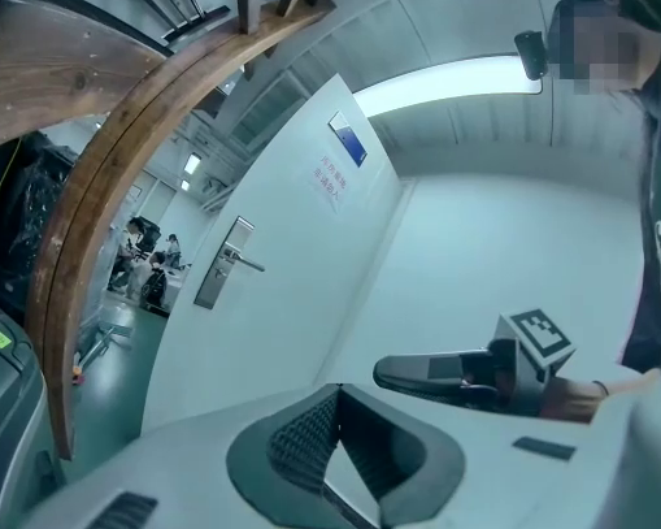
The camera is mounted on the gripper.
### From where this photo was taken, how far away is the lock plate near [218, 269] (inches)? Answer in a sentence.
The lock plate near [218, 269] lies at roughly 25.3 inches from the camera.

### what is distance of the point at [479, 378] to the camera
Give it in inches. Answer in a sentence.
The distance from the camera to the point at [479, 378] is 5.3 inches.

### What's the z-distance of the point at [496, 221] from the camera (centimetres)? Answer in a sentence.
The distance between the lens and the point at [496, 221] is 91.0 centimetres.

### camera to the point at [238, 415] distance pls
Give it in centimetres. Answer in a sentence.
Seen from the camera, the point at [238, 415] lies at a depth of 6.2 centimetres.

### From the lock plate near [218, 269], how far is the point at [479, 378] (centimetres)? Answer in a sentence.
A string stretched from the lock plate near [218, 269] to the point at [479, 378] would measure 74.1 centimetres.

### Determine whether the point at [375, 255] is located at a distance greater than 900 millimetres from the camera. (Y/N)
Y

